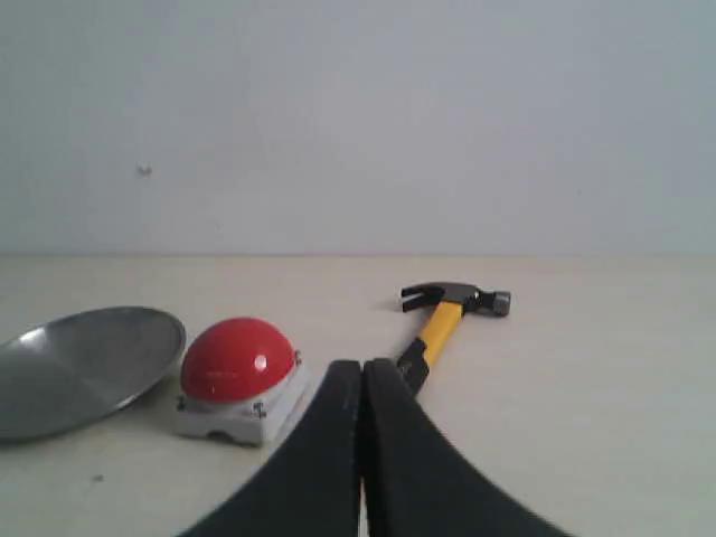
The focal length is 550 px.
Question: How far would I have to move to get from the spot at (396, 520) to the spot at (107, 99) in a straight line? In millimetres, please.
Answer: About 779 mm

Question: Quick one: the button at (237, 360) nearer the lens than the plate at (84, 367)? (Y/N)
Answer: Y

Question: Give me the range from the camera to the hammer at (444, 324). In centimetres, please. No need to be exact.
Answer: About 52 cm

